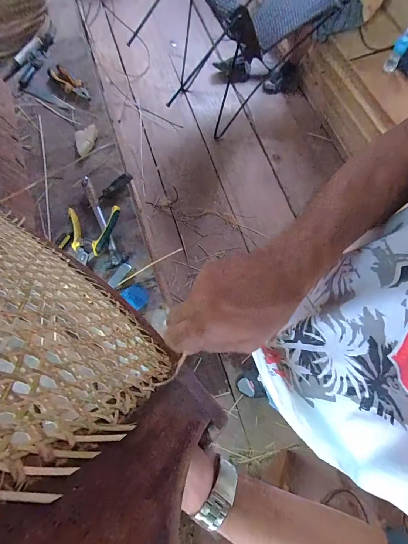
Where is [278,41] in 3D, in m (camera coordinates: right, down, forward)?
(0.361, -1.116, 1.362)

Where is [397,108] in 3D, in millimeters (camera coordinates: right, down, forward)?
(918, -780, 1338)

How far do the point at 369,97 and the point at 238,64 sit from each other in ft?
2.41

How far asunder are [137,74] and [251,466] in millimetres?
2151

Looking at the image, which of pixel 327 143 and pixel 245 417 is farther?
pixel 327 143

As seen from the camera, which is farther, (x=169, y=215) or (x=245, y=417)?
(x=169, y=215)

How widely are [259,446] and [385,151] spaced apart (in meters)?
1.20

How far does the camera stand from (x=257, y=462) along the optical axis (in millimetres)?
1134

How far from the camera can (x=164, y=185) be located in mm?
1481

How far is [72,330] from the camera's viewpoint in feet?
0.84

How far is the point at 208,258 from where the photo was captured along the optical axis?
4.530ft

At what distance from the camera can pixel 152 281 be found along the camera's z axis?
24.99 inches

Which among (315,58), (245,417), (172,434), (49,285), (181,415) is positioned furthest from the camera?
(315,58)

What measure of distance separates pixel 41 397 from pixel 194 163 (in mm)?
1490

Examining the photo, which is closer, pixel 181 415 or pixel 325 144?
pixel 181 415

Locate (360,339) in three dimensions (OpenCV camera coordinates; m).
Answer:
(0.143, 0.062, 0.256)

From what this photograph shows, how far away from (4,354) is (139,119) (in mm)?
1705

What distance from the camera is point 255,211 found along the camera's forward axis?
1429mm

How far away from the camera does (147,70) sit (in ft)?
5.64

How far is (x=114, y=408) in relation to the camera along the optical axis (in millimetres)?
207

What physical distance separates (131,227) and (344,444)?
566 millimetres

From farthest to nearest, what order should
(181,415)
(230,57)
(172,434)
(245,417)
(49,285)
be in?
(230,57), (245,417), (49,285), (181,415), (172,434)

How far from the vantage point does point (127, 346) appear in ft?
0.95
